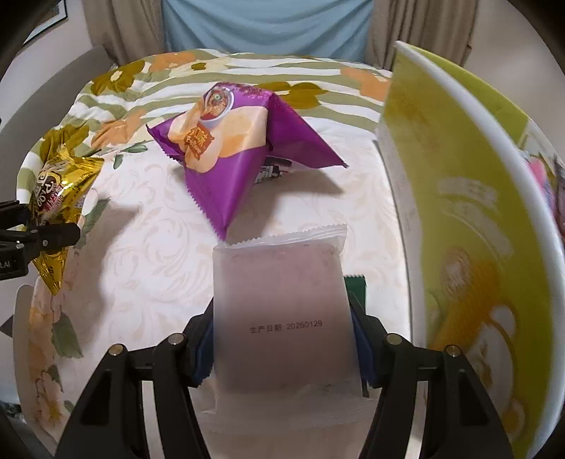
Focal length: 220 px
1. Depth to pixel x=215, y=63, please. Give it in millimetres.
Around 661 millimetres.
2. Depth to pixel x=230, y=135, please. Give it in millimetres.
Around 106 millimetres.
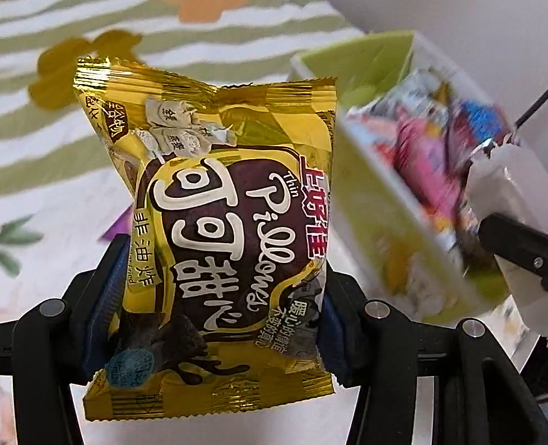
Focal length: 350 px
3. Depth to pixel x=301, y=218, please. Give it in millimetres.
Around 86 millimetres.
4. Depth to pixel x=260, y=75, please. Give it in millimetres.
Around 743 millimetres.
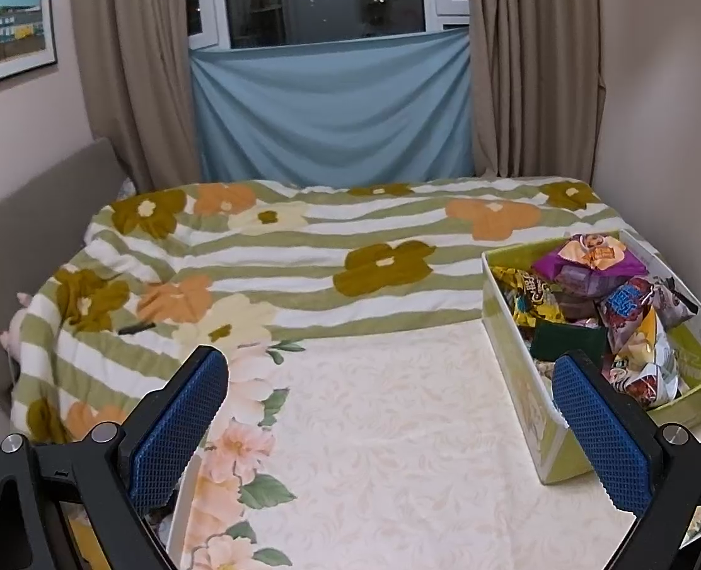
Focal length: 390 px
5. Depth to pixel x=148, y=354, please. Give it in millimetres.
Around 871 millimetres.
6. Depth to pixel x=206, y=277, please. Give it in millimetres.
Around 1125 millimetres.
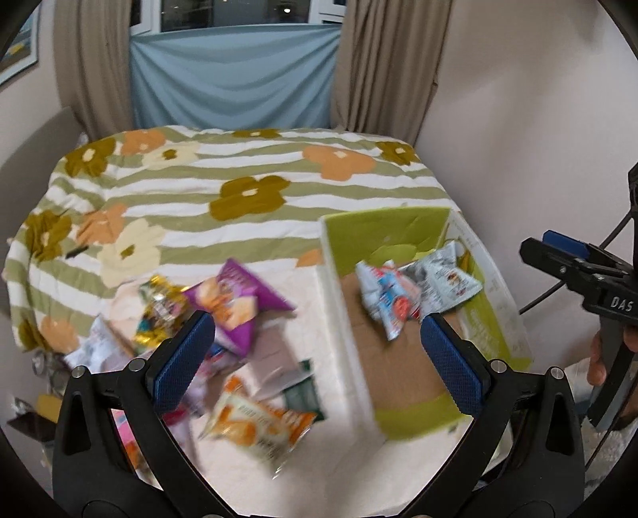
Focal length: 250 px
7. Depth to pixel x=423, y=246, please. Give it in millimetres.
Around 447 millimetres.
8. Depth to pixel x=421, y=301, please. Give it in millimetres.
Around 368 millimetres.
